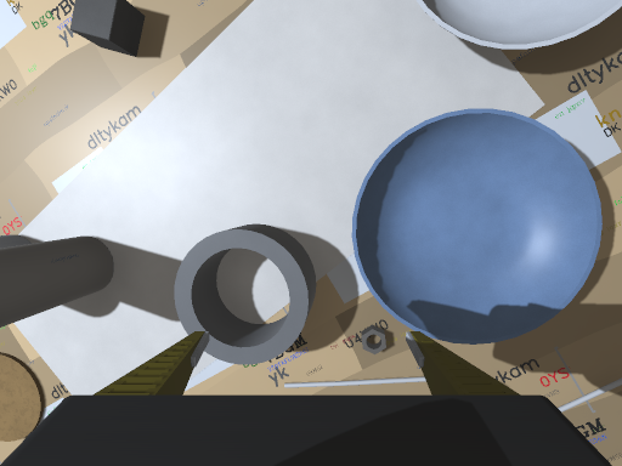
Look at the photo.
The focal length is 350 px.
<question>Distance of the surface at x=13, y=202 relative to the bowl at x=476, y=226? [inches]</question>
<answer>Around 16.4 in, point to point.</answer>
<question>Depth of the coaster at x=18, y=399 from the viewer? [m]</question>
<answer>0.351 m, roughly.</answer>
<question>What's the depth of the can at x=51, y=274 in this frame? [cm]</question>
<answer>About 25.5 cm.</answer>
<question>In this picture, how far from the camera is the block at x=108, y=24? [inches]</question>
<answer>10.5 in or so.</answer>
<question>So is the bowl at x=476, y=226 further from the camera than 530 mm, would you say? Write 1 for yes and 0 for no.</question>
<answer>0</answer>
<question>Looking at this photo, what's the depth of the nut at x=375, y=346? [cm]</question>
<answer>Approximately 29.5 cm.</answer>
